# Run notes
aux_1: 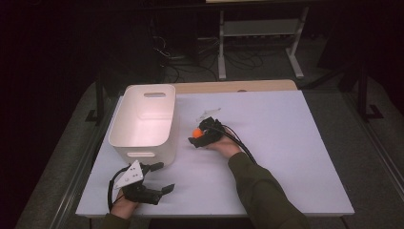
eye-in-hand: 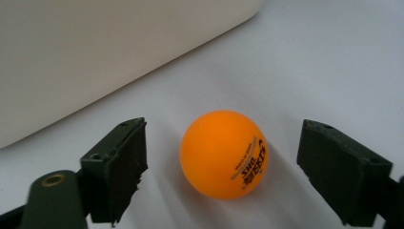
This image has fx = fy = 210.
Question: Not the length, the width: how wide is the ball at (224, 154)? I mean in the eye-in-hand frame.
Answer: Maybe 38 millimeters.

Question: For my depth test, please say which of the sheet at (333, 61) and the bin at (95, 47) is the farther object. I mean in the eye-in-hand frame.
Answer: The sheet is the more distant one.

